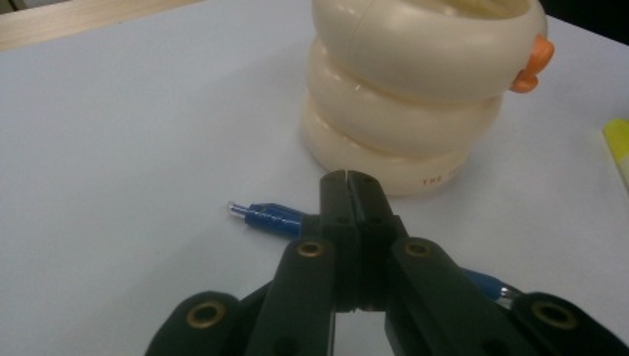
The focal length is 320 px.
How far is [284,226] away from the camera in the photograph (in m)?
0.156

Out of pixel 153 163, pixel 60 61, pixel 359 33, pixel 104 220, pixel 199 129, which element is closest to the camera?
pixel 359 33

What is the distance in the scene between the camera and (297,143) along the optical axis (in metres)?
0.202

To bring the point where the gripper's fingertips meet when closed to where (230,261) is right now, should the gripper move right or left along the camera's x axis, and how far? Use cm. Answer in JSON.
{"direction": "left", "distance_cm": 4.9}

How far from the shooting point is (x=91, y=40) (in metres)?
0.238

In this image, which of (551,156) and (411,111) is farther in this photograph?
(551,156)

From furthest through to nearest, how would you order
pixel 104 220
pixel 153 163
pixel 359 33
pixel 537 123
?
1. pixel 537 123
2. pixel 153 163
3. pixel 104 220
4. pixel 359 33

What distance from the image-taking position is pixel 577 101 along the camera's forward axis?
277mm

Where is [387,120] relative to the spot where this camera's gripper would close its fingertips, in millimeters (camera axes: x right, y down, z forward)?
(22, -32, 27)

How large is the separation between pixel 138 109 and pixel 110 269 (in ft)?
0.349

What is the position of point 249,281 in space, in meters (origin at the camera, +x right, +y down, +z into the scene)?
(-0.029, 0.046, 0.145)

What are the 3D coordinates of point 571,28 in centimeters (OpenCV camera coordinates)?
(30.0, -17.5, 37.4)

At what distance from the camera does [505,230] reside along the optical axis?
181mm

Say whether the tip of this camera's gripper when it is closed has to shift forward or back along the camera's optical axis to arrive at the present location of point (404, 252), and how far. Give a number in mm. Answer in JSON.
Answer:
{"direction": "back", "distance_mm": 45}

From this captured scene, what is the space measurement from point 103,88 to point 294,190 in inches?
5.76

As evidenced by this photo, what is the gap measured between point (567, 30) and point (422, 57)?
0.382 meters

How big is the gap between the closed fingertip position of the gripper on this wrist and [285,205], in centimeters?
6.4

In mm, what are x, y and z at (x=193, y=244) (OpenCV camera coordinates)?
(-57, 31, 152)

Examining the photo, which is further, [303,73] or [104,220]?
[303,73]

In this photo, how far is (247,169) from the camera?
184 mm

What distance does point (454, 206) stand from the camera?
18.7 cm

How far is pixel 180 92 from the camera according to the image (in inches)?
8.54

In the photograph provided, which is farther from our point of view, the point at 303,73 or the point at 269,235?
the point at 303,73

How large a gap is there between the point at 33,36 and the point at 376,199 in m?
0.335

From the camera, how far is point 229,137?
198mm

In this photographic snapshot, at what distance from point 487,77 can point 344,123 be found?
0.061 m

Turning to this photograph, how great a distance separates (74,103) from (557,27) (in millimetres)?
480
